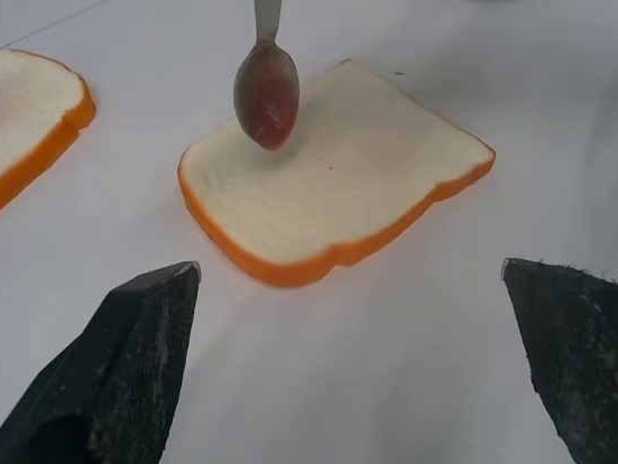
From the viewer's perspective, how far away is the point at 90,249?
0.633ft

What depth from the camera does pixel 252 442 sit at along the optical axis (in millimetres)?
142

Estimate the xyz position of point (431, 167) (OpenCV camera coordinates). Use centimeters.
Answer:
(5.8, -3.1, 21.1)

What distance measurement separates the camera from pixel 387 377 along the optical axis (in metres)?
0.16

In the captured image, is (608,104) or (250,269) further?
(608,104)

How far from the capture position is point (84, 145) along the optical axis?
234mm

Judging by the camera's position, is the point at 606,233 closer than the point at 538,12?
Yes

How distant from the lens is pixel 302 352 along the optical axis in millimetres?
163

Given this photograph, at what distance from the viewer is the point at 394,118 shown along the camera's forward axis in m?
0.23

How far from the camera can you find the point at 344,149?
8.59 inches

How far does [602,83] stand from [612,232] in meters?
0.13

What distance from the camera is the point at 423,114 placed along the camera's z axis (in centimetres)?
23.5

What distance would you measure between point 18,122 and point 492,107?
0.841 feet

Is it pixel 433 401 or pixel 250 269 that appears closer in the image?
pixel 433 401

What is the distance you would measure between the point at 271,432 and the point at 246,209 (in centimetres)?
9.3

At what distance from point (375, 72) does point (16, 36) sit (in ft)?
0.79

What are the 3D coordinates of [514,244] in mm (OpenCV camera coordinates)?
(91, 6, 194)
